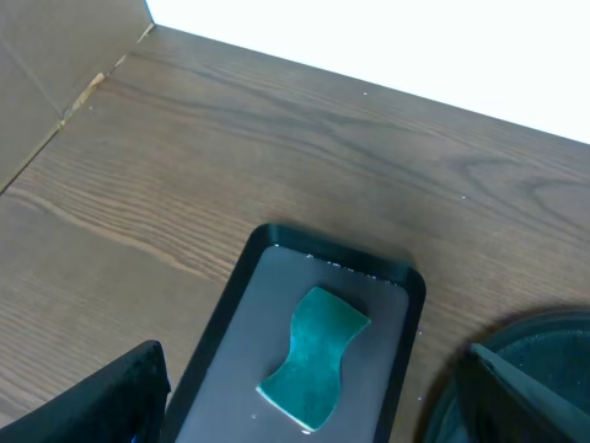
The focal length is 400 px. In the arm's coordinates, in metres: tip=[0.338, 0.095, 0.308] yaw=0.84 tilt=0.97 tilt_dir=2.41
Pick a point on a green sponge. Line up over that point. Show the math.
Green sponge: pixel (301, 388)
Where the gripper would land: (307, 422)
Error right in the picture ≈ -0.005 m
Error up in the picture ≈ 0.028 m
Picture right, in the arm's axes = (cos(yaw), sin(yaw)) = (cos(0.84), sin(0.84)) = (0.667, 0.745)
Picture up, in the arm's axes = (-sin(yaw), cos(yaw)) = (-0.745, 0.667)
Move = error right × picture right + error up × picture up = -0.005 × (0.667, 0.745) + 0.028 × (-0.745, 0.667) = (-0.024, 0.015) m
Goal = tip + move = (0.338, 0.095) + (-0.024, 0.015) = (0.314, 0.110) m
Length of the move = √((-0.024)² + 0.015²) = 0.028 m
Lined up before the move (within 0.02 m)? 0.028 ≥ 0.02, so no
